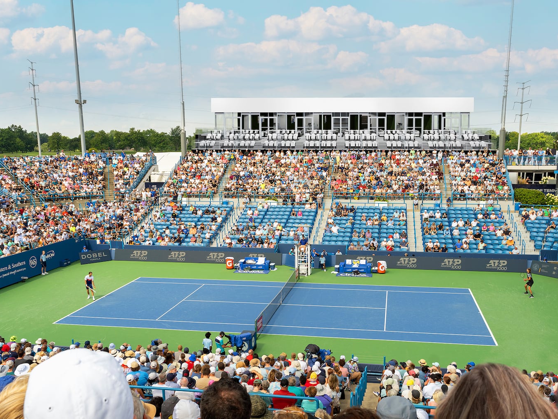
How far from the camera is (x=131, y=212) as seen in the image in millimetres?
40432

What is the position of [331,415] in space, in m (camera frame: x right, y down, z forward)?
(1.06, 4.14, 9.87)

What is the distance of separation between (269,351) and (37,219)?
25358mm

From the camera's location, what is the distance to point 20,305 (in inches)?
949

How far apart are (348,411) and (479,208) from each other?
3765 centimetres

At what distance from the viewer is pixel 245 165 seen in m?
48.2

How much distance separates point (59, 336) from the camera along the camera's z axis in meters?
19.8

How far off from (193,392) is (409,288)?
18956 millimetres

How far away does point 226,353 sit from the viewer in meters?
17.3

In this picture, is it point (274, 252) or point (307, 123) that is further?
point (307, 123)

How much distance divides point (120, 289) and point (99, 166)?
2481 cm

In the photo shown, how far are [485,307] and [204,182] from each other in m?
28.7

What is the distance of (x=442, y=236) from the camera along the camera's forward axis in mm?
33570

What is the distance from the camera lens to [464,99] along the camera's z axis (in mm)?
53332

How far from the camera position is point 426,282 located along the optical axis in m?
27.6

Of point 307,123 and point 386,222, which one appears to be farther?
point 307,123

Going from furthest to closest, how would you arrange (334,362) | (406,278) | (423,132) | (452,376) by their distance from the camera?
(423,132), (406,278), (334,362), (452,376)

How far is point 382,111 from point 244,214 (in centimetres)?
2437

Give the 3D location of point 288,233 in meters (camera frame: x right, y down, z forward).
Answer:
(0.66, 1.77, 35.56)

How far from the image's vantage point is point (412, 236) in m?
34.9

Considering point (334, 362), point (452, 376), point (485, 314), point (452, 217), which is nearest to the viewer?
point (452, 376)

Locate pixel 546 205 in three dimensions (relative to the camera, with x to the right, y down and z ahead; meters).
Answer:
(20.71, -0.32, 37.86)

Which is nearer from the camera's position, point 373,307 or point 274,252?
point 373,307
